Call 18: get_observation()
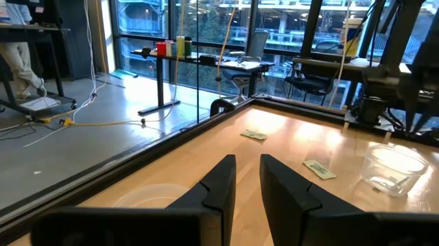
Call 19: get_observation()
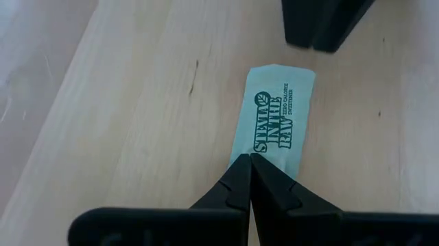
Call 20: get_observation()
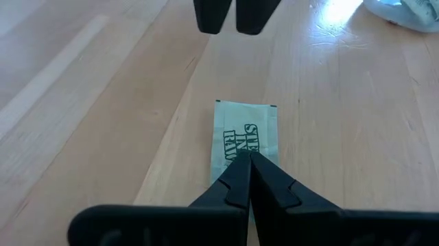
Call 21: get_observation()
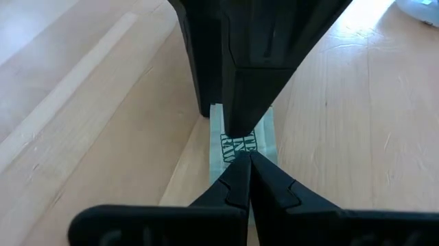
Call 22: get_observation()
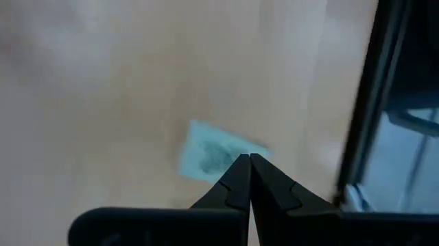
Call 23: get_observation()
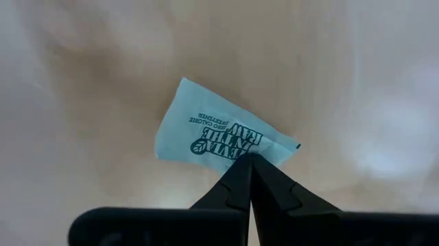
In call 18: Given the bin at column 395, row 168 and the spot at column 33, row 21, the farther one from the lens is the spot at column 33, row 21.
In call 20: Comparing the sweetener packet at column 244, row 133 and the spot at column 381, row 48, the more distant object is the spot at column 381, row 48.
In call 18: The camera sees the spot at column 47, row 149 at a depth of 7 feet.
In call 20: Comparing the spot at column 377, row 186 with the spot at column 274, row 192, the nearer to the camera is the spot at column 274, row 192.
